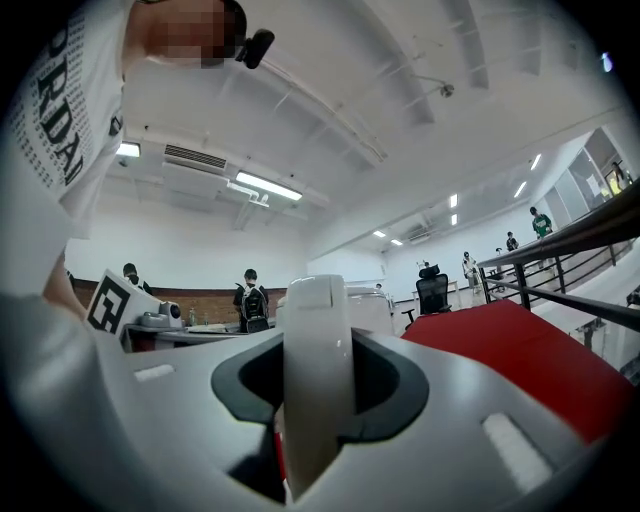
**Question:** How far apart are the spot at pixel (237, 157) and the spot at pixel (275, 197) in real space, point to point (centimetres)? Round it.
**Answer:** Approximately 106 cm.

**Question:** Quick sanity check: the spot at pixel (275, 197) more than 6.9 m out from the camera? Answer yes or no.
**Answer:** No.

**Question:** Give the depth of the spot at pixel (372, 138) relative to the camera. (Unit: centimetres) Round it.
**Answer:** Approximately 198 cm.

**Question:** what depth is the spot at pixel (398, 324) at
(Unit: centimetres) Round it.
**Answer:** Around 314 cm.

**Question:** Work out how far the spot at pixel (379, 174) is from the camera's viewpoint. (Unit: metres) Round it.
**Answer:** Roughly 2.52 m from the viewpoint.

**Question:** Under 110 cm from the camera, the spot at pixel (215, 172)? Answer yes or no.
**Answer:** No.

